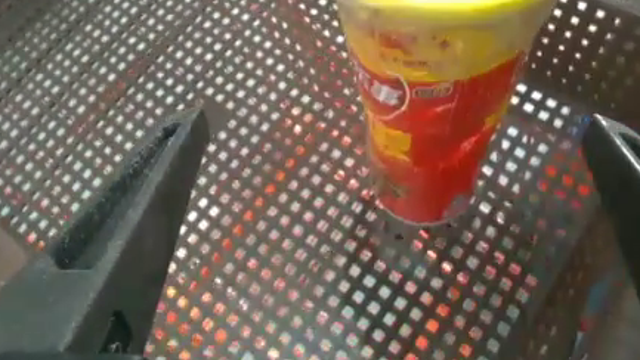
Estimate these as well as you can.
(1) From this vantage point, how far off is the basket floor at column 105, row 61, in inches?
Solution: 15.1
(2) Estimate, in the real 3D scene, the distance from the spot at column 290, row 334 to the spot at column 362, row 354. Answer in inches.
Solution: 1.8
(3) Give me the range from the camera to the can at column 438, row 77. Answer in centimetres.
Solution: 14.6
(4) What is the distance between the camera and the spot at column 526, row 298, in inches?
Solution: 11.2
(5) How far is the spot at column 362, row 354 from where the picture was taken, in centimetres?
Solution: 29.0
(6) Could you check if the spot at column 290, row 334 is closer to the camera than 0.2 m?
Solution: Nope
